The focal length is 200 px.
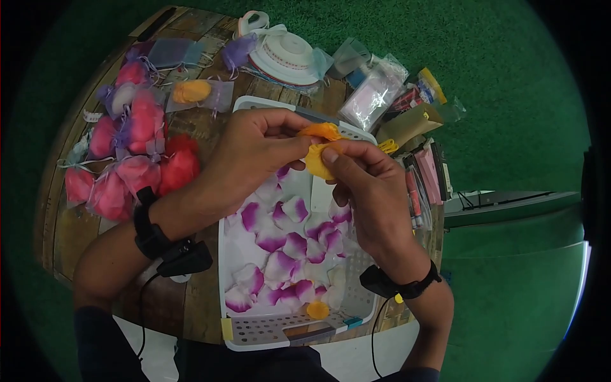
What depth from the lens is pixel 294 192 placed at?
1.095 feet

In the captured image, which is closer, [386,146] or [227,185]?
[227,185]

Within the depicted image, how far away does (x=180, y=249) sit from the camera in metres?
0.18

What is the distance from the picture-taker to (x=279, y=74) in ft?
1.18

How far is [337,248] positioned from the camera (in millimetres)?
349

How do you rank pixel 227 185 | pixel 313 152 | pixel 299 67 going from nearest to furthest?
pixel 227 185
pixel 313 152
pixel 299 67

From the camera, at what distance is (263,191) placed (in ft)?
1.00

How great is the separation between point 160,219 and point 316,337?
0.25 meters

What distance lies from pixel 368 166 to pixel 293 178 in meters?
0.15

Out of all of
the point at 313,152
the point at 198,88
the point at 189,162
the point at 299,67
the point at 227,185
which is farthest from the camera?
the point at 299,67

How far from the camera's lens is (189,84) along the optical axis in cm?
25.5

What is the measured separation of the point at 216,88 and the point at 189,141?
11.3 cm

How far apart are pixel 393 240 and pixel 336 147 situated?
10.8 centimetres

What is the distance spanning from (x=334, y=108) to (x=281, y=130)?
277 millimetres

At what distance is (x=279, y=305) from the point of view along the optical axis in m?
0.29

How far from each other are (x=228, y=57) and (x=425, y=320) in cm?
59.2

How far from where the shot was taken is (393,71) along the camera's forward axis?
15.41 inches

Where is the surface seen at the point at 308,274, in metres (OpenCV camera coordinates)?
(0.017, 0.132, 0.313)

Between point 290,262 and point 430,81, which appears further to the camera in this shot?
point 430,81

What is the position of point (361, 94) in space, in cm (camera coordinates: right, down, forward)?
(15.3, -24.7, 41.2)

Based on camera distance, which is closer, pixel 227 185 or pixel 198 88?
pixel 227 185

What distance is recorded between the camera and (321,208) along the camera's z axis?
358mm

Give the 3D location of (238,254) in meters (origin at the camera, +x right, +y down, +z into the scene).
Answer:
(-0.090, 0.087, 0.273)
